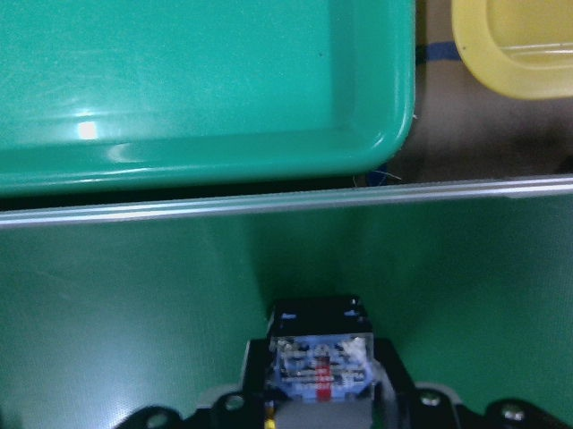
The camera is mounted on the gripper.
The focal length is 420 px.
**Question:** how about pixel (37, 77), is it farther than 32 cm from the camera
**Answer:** No.

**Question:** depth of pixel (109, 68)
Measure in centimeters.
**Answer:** 19.9 cm.

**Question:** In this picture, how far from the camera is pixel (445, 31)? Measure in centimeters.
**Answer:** 19.6 cm.

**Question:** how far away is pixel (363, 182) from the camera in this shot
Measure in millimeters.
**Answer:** 213 mm.

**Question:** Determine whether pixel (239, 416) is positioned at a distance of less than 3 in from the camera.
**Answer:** No.

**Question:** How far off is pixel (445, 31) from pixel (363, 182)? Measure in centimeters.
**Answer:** 8.1 cm.

